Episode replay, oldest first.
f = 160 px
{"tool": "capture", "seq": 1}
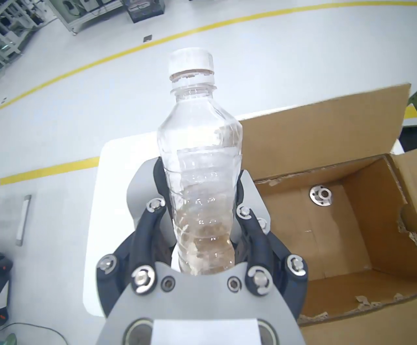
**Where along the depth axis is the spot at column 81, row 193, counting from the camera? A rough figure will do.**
around 1.3 m

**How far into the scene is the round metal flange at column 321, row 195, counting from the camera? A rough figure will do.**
around 0.4 m

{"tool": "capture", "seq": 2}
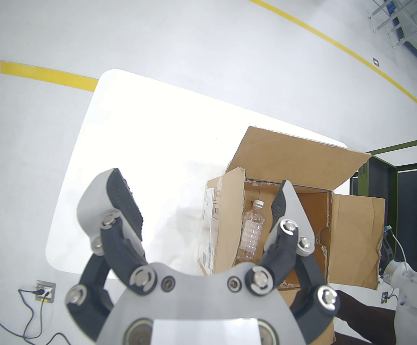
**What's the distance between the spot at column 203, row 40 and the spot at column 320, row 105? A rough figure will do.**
around 1.3 m

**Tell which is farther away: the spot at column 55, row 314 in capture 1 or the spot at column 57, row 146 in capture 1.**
the spot at column 57, row 146 in capture 1

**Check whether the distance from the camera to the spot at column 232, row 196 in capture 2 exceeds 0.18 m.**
yes

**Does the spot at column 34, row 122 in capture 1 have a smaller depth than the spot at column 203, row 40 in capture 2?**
no

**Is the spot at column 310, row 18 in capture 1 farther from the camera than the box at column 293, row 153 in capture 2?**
yes

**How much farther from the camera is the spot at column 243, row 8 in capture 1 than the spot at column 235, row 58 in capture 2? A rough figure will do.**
0.4 m

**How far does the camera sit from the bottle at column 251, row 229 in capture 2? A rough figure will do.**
around 0.4 m

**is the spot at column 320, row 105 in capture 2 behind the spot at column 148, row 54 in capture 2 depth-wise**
yes

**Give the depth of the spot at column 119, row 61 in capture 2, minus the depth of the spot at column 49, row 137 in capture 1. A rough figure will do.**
-0.5 m

